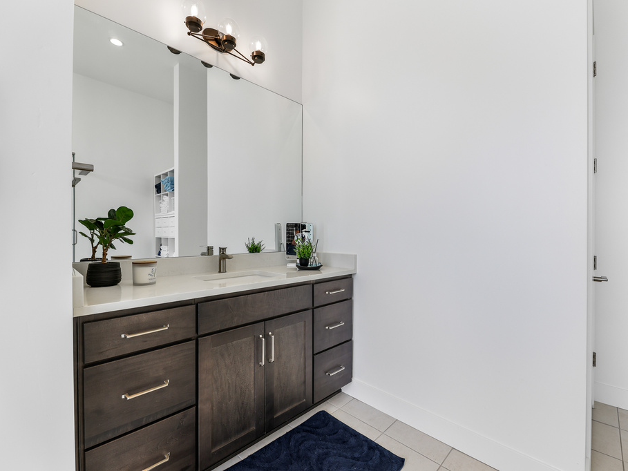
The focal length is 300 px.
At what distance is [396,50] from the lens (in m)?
1.87

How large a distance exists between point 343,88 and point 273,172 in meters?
0.81

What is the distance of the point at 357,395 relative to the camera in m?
2.08

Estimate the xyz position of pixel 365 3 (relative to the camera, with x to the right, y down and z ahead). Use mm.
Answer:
(351, -1577, 2031)

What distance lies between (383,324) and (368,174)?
1000 mm

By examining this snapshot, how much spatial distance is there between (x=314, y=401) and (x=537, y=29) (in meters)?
2.29

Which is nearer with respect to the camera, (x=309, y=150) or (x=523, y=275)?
(x=523, y=275)

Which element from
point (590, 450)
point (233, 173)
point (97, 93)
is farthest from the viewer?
point (233, 173)

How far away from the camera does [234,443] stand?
4.80ft

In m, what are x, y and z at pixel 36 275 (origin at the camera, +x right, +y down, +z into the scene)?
(-0.83, 0.12, 0.95)

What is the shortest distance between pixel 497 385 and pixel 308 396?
104 centimetres

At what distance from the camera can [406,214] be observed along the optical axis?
5.97 ft

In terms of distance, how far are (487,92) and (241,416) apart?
6.68ft

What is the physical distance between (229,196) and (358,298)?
1.15 metres

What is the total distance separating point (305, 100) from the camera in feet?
8.14

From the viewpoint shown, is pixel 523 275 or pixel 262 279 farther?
pixel 262 279

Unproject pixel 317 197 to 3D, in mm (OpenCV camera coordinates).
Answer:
(33, -294, 2359)

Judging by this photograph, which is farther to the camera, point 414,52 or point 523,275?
point 414,52

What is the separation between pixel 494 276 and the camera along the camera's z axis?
58.3 inches

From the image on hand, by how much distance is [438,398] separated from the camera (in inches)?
66.0

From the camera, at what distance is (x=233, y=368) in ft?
4.77

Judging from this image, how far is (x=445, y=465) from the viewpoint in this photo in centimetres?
146

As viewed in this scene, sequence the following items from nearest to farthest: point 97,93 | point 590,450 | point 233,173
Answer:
point 590,450 → point 97,93 → point 233,173
